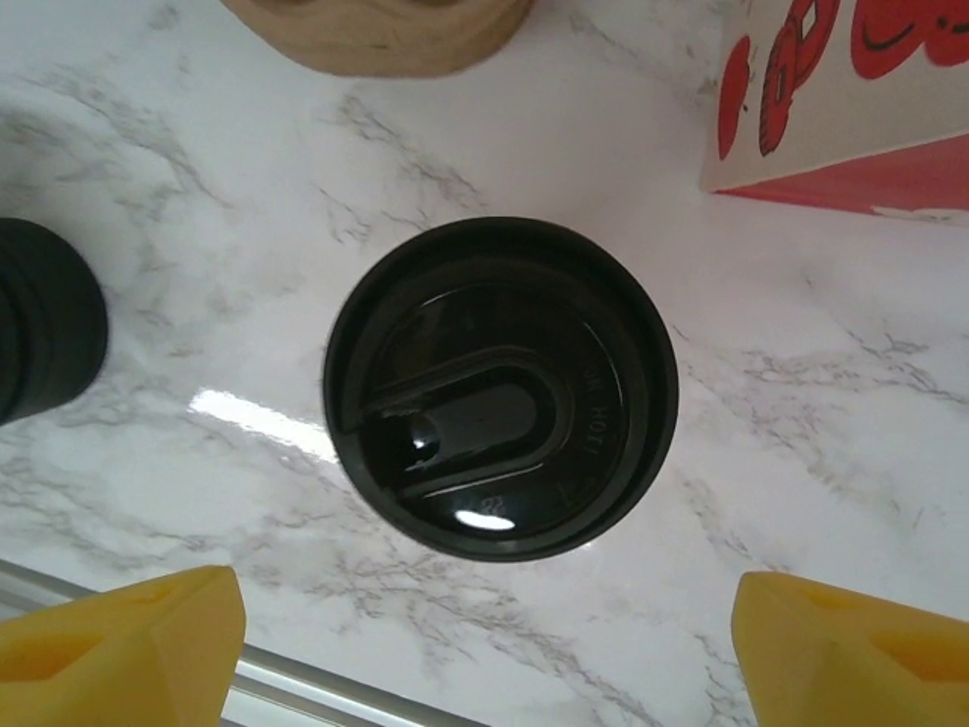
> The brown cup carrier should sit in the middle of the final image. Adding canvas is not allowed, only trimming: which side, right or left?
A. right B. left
A
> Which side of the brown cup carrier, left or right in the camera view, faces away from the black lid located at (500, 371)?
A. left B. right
A
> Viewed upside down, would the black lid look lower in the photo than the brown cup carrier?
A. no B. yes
A
